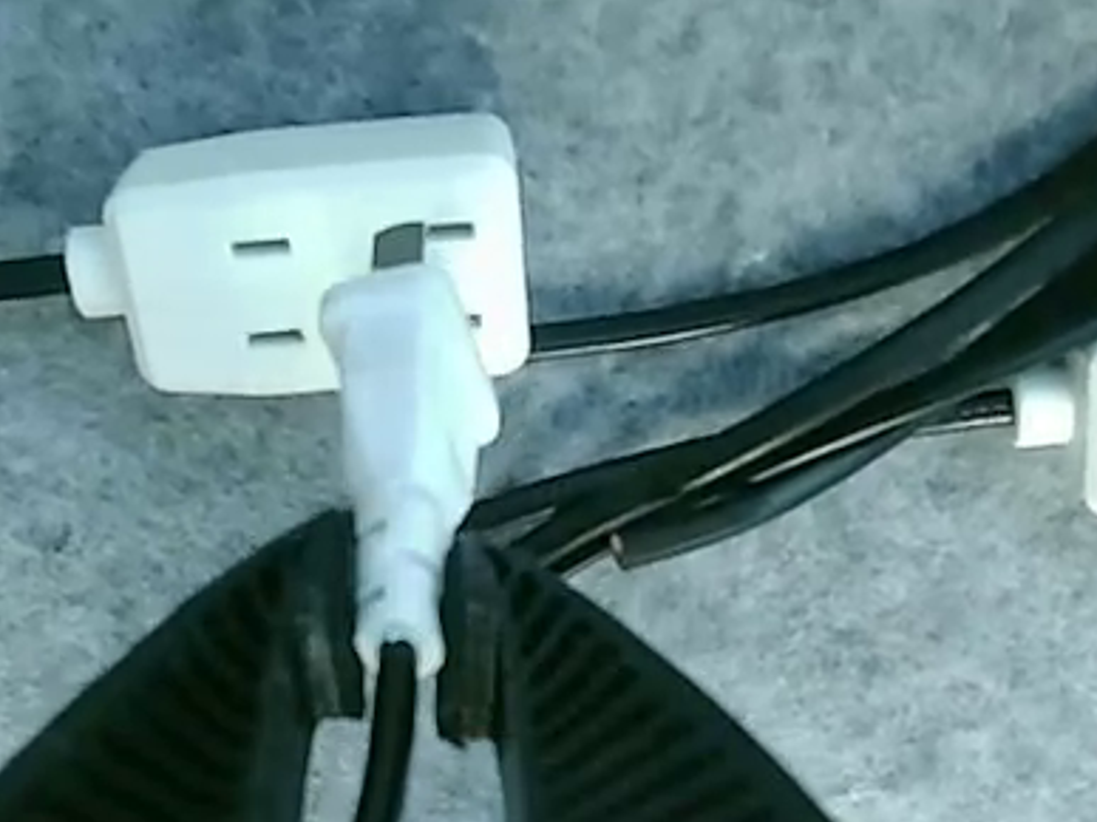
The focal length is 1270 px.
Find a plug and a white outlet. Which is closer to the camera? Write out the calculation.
Plug: at (409, 398), depth ≈ 13.0 cm
White outlet: at (231, 256), depth ≈ 15.7 cm
Comparison: 13.0 < 15.7
Closer: plug
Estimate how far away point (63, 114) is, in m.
0.168
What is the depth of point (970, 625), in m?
0.206
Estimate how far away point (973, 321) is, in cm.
16.9
